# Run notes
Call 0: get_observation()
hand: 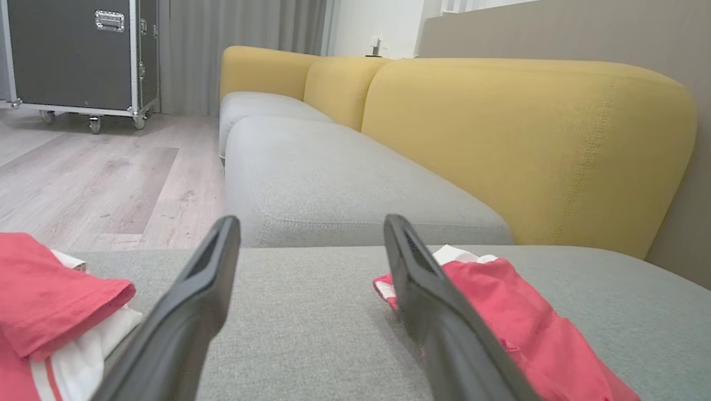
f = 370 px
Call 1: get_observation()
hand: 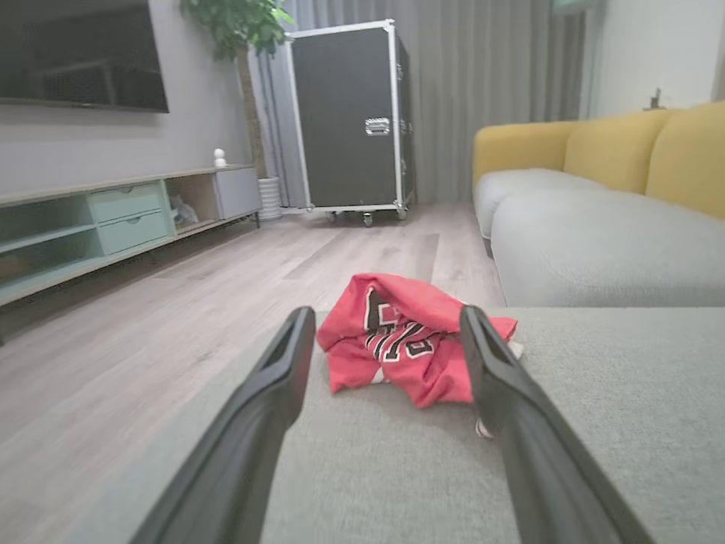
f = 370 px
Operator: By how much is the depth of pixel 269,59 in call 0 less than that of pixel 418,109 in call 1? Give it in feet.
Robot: 2.9 ft
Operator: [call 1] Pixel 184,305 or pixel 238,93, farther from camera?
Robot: pixel 238,93
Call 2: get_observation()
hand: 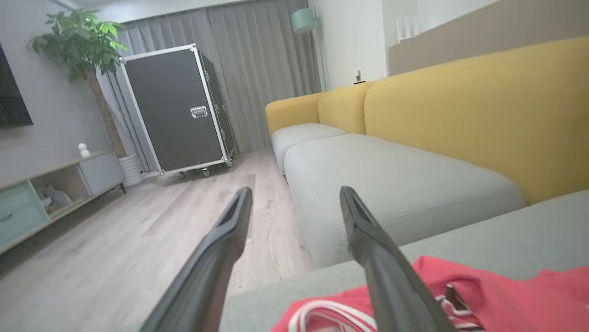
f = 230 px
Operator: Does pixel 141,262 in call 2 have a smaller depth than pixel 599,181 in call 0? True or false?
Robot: false
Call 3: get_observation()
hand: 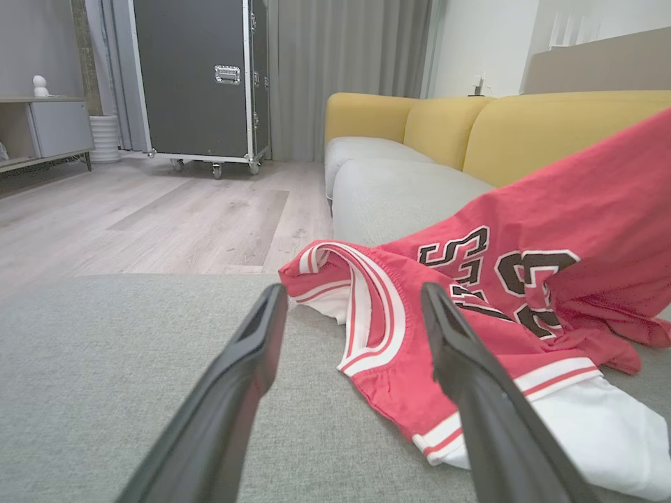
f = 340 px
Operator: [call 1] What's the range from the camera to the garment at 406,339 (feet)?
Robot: approx. 1.0 ft
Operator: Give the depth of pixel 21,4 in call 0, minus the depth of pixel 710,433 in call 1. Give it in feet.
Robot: 5.1 ft
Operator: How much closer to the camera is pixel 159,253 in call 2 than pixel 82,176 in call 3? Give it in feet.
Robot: 3.9 ft
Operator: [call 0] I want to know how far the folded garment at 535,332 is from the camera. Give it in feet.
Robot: approx. 0.9 ft
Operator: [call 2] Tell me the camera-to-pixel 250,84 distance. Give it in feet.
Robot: approx. 10.9 ft
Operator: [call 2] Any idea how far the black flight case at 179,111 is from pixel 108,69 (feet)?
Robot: approx. 3.2 ft
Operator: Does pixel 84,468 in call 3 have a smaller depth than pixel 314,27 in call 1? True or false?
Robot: true
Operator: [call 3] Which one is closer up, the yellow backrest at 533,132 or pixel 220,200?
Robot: the yellow backrest at 533,132
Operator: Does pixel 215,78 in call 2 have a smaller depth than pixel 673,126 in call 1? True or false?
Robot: false
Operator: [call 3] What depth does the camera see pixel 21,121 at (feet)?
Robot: approx. 6.5 ft
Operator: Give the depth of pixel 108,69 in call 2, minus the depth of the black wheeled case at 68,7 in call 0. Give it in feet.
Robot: 1.4 ft
